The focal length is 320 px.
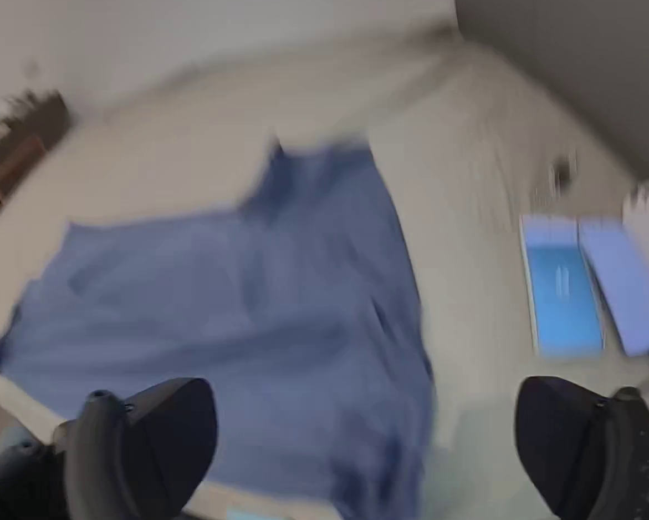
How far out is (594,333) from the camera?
0.218 m

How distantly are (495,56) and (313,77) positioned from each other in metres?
0.546

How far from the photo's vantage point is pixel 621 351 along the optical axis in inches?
7.87

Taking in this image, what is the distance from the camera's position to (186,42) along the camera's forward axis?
117.5 centimetres

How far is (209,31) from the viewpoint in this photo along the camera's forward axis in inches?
44.68

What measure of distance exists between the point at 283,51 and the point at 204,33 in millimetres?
450

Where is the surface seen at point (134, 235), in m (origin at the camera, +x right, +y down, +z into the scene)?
(-0.314, -0.033, 0.462)

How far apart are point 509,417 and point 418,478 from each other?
0.290 ft

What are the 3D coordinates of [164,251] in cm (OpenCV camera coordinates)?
(-23.0, -0.8, 41.9)

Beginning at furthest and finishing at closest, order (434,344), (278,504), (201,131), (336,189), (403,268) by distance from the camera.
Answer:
(201,131)
(336,189)
(403,268)
(434,344)
(278,504)

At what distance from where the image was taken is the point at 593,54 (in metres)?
0.302

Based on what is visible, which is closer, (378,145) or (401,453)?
(401,453)

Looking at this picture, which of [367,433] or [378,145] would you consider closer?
[367,433]

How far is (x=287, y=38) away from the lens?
115.9 centimetres

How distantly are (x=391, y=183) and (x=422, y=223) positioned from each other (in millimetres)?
87

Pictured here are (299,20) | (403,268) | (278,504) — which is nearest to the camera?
(278,504)

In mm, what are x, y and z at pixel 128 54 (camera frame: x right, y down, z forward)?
(-1063, -1011, 1199)

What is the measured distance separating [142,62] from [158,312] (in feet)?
5.163

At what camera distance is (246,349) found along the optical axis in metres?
0.302

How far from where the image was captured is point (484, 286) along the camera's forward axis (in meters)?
0.287

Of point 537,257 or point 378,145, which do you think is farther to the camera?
point 378,145

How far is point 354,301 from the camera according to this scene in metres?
0.310

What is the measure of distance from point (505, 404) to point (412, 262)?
172mm
